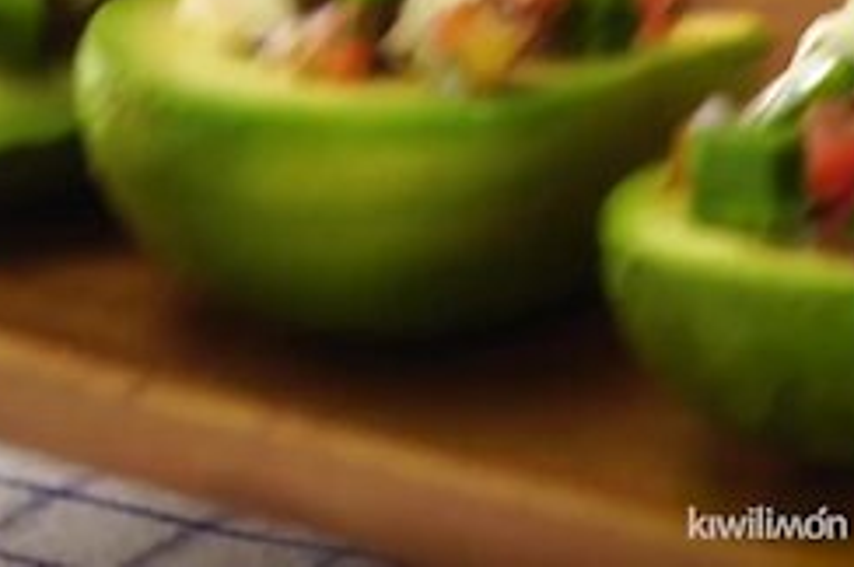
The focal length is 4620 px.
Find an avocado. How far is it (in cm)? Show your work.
Pixel: (376, 173)
Edges: (89, 166), (747, 82)
Span in pixels = sqrt((747 - 89)**2 + (166 - 82)**2) = 663 px
Actual span ~ 9.9 cm
Depth = focal length * actual span / span in pixels = 4620 * 9.9 / 663 = 69.0 cm
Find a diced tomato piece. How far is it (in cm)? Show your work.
Pixel: (838, 148)
Edges: (827, 204), (845, 103)
Span in pixels = sqrt((845 - 827)**2 + (204 - 103)**2) = 103 px
Actual span ~ 1.5 cm
Depth = focal length * actual span / span in pixels = 4620 * 1.5 / 103 = 67.3 cm
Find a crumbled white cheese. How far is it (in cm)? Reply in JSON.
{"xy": [845, 33], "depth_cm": 68.0}
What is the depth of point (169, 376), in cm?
70.7
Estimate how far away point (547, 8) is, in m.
0.693
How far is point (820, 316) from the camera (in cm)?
66.1
